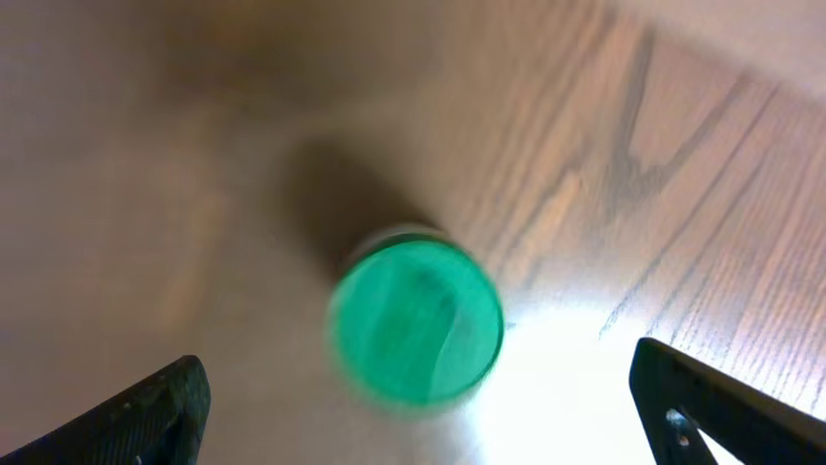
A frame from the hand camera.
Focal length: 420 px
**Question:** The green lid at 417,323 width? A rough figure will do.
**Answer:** 6 centimetres or so.

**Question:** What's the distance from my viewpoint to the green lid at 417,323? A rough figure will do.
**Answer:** 15 centimetres from the camera.

